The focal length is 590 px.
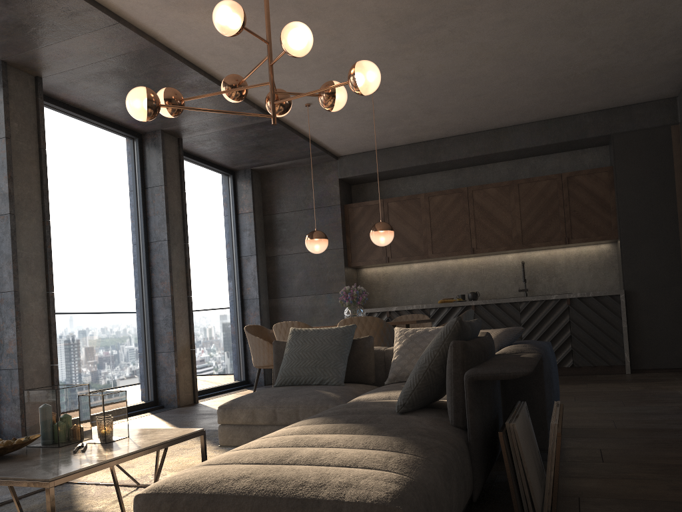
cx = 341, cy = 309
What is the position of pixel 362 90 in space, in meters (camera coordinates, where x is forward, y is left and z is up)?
(3.34, -0.12, 1.25)

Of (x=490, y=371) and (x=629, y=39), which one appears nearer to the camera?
(x=490, y=371)

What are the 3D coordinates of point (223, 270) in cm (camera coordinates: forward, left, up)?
(787, 157, 53)

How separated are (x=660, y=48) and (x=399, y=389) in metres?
4.20

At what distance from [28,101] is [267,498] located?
4577 millimetres

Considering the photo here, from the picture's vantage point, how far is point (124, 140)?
625 cm

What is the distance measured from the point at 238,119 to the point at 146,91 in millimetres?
3037

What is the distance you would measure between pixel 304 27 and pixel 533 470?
8.59 feet

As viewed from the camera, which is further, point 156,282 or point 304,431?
point 156,282

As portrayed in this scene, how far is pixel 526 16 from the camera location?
454 centimetres

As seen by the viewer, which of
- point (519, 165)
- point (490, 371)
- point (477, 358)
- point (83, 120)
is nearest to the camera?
point (490, 371)

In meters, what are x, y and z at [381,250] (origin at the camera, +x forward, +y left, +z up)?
(7.95, -0.55, 0.81)

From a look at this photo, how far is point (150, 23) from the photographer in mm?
4274

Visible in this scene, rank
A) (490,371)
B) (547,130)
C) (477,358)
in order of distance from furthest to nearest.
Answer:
1. (547,130)
2. (477,358)
3. (490,371)

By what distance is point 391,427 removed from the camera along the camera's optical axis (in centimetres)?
224

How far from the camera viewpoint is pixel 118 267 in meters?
6.04

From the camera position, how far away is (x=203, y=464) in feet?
6.35

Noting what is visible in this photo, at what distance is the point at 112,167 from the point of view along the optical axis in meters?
6.06

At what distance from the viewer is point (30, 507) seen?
9.14 feet

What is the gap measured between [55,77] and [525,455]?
481cm

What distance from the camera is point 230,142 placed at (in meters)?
6.96

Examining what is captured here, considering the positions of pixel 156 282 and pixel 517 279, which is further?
pixel 517 279

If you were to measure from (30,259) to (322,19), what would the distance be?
2.96 metres
